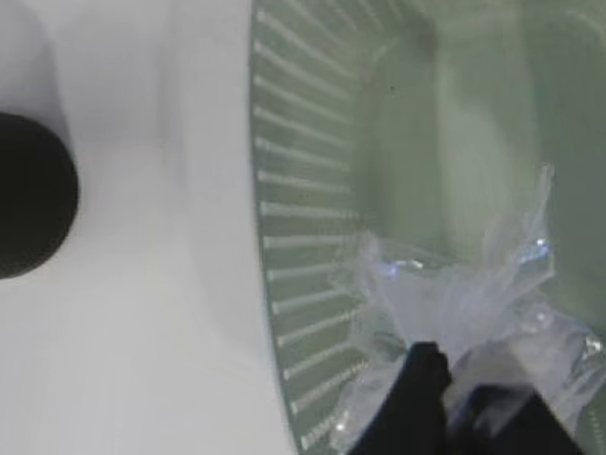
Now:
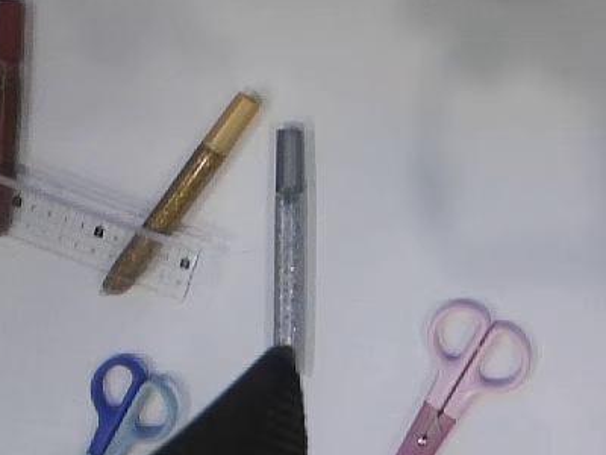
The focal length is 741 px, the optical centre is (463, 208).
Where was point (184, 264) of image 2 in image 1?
out of view
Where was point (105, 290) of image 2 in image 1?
out of view
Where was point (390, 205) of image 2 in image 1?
out of view
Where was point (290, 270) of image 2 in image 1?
out of view
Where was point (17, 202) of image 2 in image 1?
out of view
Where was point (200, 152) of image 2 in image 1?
out of view
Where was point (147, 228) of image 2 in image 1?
out of view
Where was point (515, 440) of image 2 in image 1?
out of view
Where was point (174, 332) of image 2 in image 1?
out of view
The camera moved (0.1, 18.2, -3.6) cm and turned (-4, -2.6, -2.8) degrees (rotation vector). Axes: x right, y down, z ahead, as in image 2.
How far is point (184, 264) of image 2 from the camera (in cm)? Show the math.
Match in image 1: out of view, so can't triangulate
Depth by eye ≈ 39.1 cm
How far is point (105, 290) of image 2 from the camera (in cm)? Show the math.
Match in image 1: out of view, so can't triangulate
Depth by eye ≈ 39.1 cm
